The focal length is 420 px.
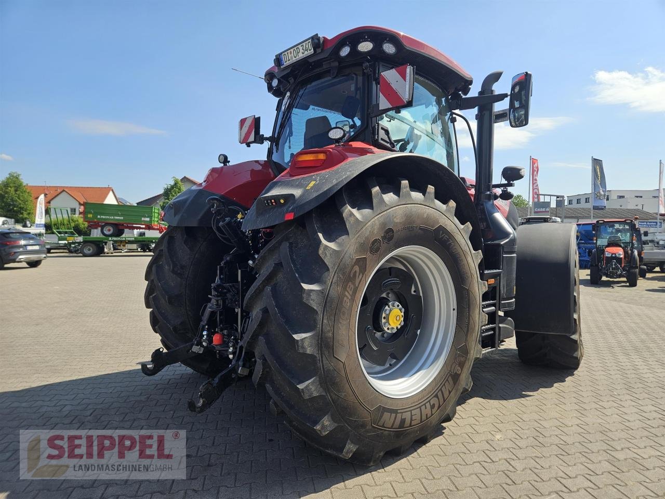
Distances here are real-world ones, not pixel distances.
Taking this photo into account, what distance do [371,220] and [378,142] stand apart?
87 centimetres

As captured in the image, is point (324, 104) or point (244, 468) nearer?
point (244, 468)

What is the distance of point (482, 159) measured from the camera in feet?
12.0

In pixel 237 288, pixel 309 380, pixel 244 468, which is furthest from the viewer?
pixel 237 288

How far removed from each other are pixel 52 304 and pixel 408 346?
8202mm

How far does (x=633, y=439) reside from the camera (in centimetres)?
272

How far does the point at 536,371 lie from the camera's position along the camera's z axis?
416 cm

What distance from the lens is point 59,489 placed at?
83.4 inches

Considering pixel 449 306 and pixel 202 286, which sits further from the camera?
pixel 202 286

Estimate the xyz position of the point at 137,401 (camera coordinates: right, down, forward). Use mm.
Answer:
(-1535, 1196, 3281)

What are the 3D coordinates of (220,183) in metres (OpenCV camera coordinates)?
(-0.86, -0.51, 3.18)

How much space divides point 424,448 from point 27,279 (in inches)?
547

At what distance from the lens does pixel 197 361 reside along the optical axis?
346 centimetres

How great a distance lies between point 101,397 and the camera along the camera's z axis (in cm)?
337

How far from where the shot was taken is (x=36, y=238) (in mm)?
16422

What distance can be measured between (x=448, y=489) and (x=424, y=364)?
69 cm

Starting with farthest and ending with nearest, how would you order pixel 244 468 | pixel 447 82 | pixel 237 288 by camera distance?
pixel 447 82, pixel 237 288, pixel 244 468

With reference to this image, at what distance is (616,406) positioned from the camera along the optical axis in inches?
129

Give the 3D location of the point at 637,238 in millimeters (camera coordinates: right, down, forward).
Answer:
(11014, -384, 15047)

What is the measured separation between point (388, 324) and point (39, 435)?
2369 millimetres

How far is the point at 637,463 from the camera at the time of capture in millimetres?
2420

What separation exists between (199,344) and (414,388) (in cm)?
144

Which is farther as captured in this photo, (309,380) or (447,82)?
(447,82)
